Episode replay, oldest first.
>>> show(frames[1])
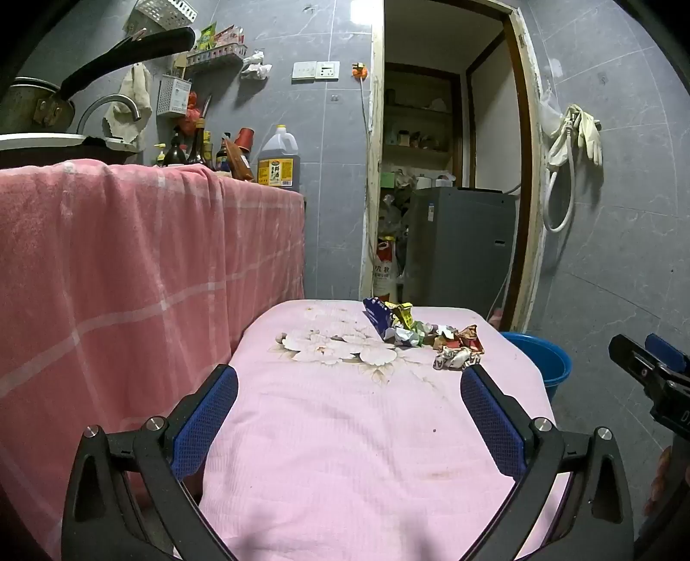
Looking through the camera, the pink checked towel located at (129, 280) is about 6.0 inches away.
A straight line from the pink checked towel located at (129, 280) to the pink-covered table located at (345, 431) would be 9.2 inches long.
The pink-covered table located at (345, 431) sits 9.1 inches from the camera.
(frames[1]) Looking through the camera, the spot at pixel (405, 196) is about 68.9 inches away.
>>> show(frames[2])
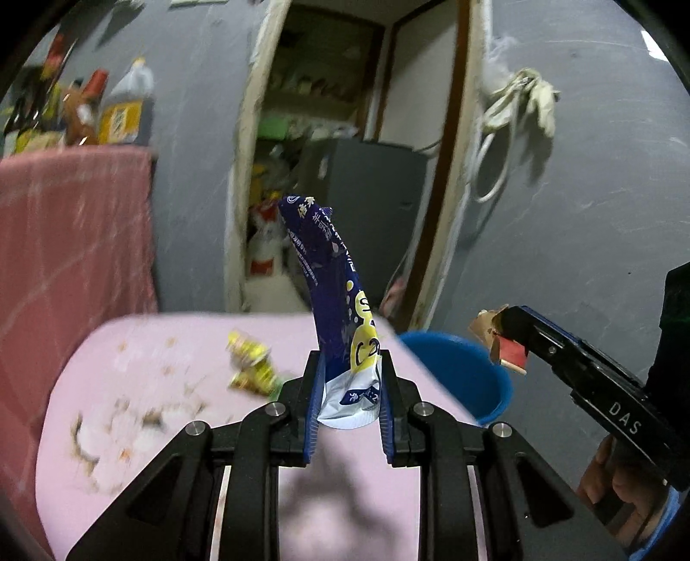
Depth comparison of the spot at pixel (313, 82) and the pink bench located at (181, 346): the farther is the spot at pixel (313, 82).
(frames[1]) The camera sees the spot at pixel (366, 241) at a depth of 36.1 inches.
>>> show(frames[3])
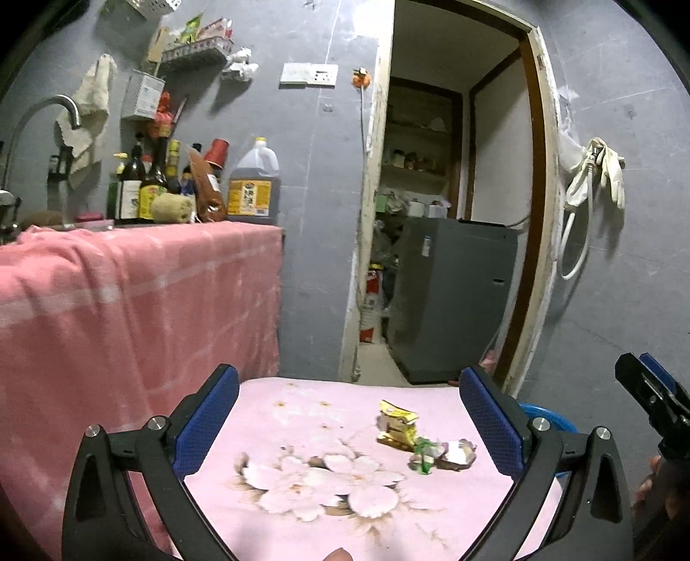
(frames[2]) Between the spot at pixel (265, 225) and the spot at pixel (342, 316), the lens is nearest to the spot at pixel (342, 316).
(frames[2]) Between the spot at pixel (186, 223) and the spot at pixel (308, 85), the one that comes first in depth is the spot at pixel (186, 223).
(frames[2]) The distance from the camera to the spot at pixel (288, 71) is 54.5 inches.
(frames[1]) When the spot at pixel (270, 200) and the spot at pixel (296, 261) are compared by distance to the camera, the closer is the spot at pixel (270, 200).
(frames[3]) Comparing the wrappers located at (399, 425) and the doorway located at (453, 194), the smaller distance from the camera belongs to the wrappers.
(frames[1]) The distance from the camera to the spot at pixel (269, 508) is 5.8 inches.
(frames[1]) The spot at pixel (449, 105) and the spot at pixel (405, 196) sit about 42.3 inches from each other.
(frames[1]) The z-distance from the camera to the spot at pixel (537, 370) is 12.5 inches.
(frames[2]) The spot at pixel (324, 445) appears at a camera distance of 7.8 inches.
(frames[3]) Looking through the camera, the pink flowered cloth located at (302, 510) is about 7.5 inches away.
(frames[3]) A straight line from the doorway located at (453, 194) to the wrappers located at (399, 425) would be 77.4 inches long.
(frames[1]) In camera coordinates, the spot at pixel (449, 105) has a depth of 69.4 inches.
